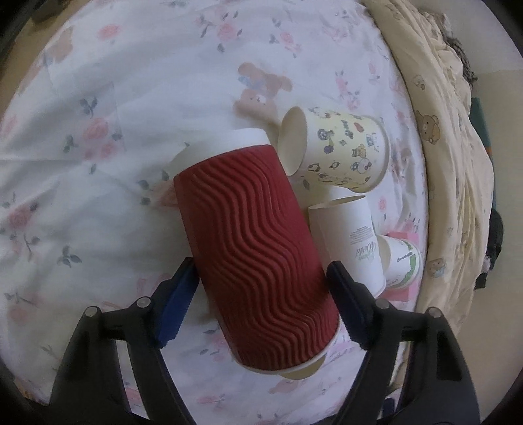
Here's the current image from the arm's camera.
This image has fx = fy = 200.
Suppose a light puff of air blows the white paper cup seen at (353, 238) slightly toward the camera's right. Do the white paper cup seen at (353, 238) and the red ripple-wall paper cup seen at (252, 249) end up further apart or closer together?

Further apart.

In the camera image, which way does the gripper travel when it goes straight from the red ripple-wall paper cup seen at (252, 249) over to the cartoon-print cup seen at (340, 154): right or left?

Right.

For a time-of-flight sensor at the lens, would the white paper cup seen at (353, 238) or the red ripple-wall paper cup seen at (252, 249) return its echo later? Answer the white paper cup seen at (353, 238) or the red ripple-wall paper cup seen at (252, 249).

The white paper cup.

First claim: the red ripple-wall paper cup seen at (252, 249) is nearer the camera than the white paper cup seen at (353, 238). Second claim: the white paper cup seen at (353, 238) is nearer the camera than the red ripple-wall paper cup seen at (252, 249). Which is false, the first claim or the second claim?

The second claim.

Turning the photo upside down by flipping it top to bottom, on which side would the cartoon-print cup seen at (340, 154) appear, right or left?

Right.

